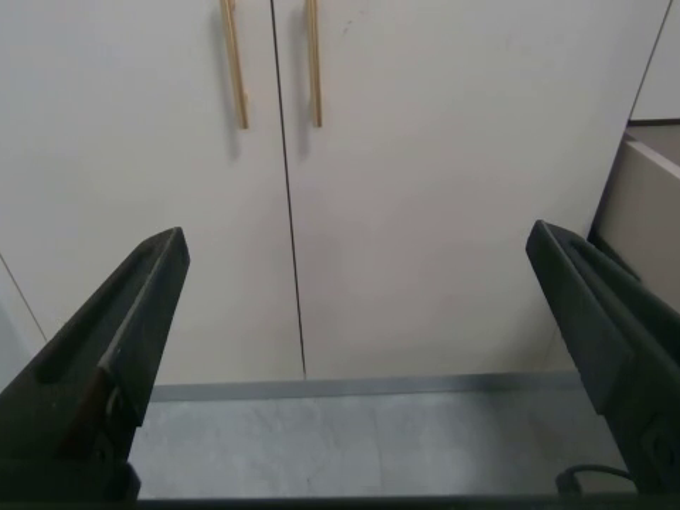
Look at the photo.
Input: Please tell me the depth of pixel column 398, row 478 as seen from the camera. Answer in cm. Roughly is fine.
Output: About 81 centimeters
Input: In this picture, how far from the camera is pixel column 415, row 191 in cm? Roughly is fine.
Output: About 60 centimeters
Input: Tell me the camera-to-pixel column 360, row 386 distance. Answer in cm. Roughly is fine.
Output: About 91 centimeters
